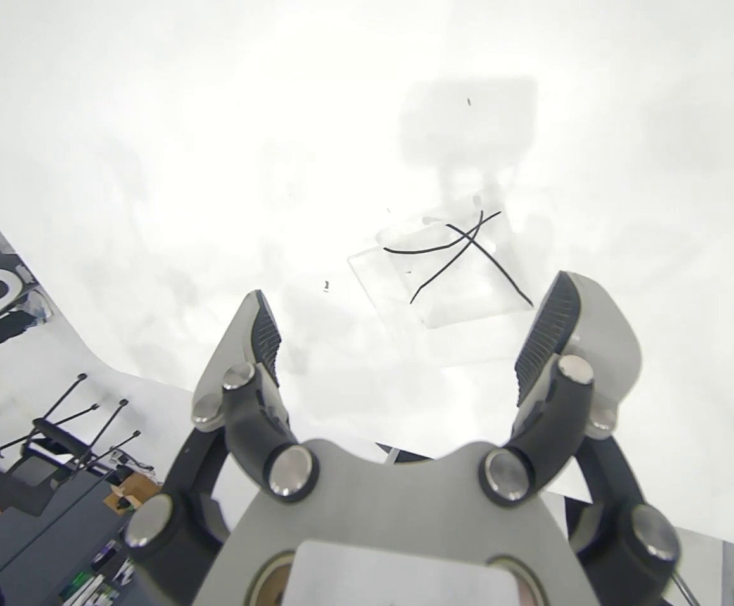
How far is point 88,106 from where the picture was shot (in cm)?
23.8

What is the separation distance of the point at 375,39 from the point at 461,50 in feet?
0.151

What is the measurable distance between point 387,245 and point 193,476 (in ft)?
0.513

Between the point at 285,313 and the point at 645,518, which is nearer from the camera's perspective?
the point at 645,518

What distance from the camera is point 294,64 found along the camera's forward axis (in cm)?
15.6

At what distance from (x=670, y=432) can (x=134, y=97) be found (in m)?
0.463

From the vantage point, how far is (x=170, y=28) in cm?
17.4

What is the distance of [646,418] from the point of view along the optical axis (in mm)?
192

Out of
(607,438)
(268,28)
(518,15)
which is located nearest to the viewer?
(607,438)

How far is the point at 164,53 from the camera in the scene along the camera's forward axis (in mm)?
185

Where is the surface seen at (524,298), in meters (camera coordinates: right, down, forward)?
(0.107, -0.004, 0.179)

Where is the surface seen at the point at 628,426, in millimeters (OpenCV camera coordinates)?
(199, 93, 202)

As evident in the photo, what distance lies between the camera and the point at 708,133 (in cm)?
9.8

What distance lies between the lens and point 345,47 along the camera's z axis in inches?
5.50

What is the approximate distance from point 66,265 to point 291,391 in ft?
1.068

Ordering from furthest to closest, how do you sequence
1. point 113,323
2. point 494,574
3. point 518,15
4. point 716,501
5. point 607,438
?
point 113,323 > point 716,501 > point 518,15 > point 607,438 > point 494,574

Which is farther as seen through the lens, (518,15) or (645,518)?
(518,15)

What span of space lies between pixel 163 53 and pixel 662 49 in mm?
278

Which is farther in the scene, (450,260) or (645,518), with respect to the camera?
(450,260)

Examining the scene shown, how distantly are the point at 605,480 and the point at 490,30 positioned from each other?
175 mm

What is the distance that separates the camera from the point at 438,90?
0.436ft

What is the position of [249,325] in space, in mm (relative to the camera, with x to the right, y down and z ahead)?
(-40, 7, 106)

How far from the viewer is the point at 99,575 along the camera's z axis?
3534 millimetres
